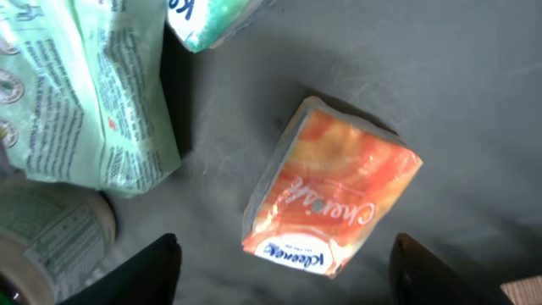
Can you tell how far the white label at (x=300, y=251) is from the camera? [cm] 11.5
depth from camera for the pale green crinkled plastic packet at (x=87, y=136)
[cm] 11.0
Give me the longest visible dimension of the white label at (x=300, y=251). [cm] 3.1
